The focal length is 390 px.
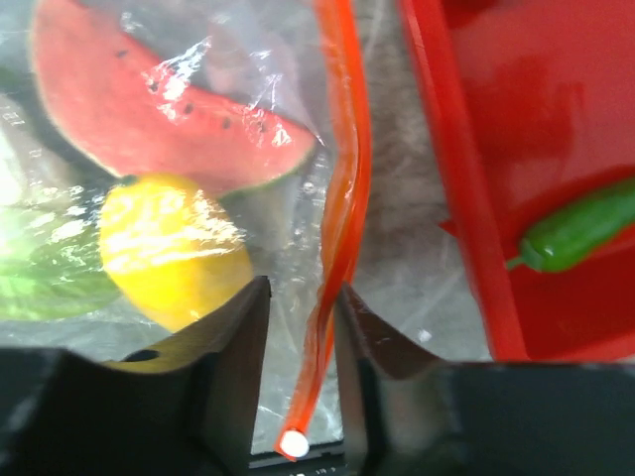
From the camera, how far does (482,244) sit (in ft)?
0.557

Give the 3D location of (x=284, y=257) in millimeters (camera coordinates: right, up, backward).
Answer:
(-20, -11, -250)

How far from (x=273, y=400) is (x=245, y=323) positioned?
19.3cm

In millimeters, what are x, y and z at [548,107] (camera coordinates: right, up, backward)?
(136, 78, -225)

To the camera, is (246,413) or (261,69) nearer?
(246,413)

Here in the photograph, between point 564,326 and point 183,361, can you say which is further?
point 564,326

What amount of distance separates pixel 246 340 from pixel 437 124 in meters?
0.114

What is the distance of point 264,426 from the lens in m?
0.280

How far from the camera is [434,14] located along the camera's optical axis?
148 mm

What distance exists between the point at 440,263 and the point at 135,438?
0.227 meters

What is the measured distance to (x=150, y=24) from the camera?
0.216m

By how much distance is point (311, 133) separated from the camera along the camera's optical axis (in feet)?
0.743

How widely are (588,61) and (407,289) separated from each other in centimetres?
16.9

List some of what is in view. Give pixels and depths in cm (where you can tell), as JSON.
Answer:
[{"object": "yellow mango", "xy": [168, 247]}, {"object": "zip-top bag", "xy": [247, 88], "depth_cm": 22.6}, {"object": "zipper", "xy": [342, 197]}, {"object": "watermelon slice", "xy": [168, 110]}, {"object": "white slider", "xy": [294, 443]}]

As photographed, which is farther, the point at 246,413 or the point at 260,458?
the point at 260,458

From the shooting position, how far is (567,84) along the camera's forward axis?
0.730 feet

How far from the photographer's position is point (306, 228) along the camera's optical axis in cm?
24.6

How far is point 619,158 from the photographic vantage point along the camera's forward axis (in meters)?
0.231
